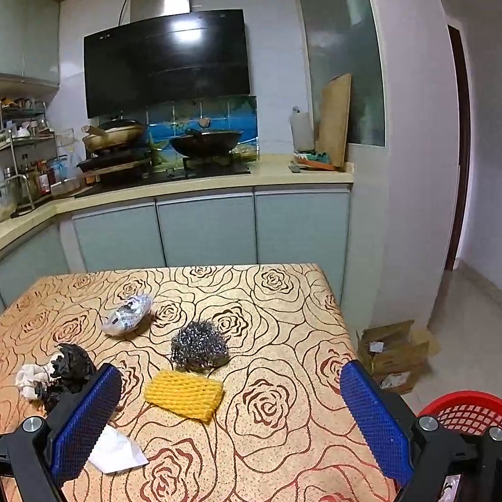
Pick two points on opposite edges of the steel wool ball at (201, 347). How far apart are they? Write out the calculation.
Actual span: about 6.7 cm
Edges: (170, 347), (228, 347)
Apparent span = 228 - 170 = 58 px
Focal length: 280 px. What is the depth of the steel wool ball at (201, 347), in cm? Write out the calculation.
Distance = focal length * actual span / apparent span = 280 * 6.7 / 58 = 32.3 cm
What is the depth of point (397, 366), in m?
0.878
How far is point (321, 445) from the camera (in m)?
0.220
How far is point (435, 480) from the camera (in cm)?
4.2
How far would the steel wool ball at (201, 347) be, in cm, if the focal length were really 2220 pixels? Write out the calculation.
Distance = focal length * actual span / apparent span = 2220 * 6.7 / 58 = 256.4 cm
